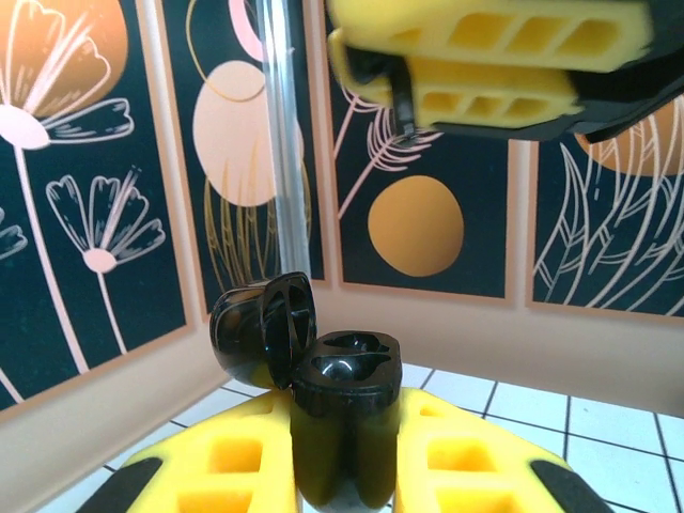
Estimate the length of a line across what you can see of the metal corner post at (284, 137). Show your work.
Actual size: about 5.2 cm
Endpoints: (271, 139), (297, 137)
Size in pixels = sqrt((297 - 271)^2 + (139 - 137)^2) = 26 px
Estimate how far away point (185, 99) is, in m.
0.637
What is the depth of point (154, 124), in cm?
59.5
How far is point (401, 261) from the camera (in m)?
0.775
